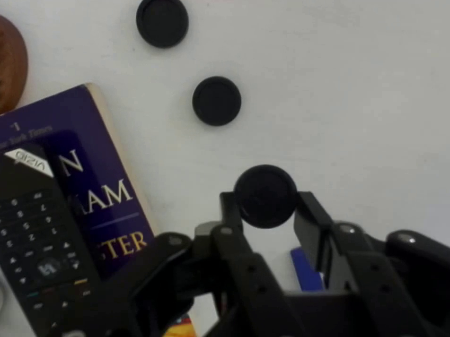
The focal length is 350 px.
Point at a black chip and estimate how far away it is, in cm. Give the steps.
Position in the image: (163, 19)
Endpoints: (136, 23), (188, 23)
Apparent size = 188 - 136 = 52 px
Real size ≈ 3.1 cm
Depth = focal length × real size / apparent size = 350 × 3.1 / 52 = 20.9 cm
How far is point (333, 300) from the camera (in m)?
0.09
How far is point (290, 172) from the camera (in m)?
0.24
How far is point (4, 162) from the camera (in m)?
0.19
